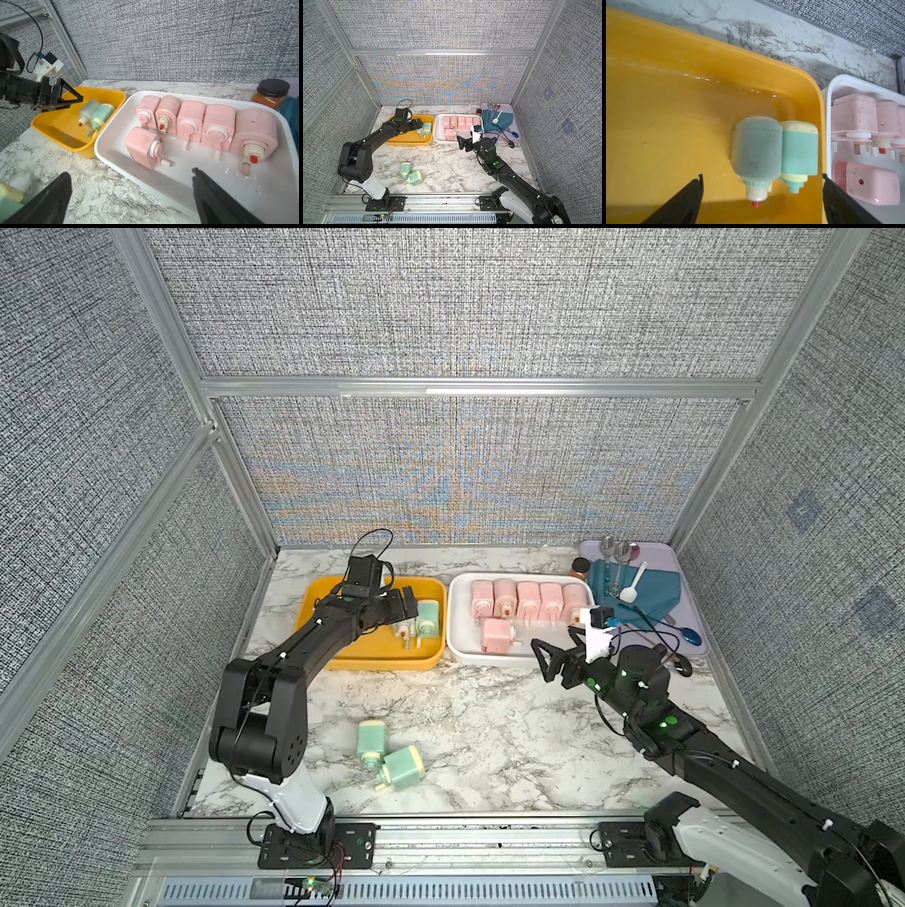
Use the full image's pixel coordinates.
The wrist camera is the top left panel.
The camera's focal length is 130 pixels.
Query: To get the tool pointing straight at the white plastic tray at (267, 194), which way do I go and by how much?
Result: Right 9.2 in, down 5.2 in
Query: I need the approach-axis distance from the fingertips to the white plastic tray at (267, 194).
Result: Roughly 2.8 in
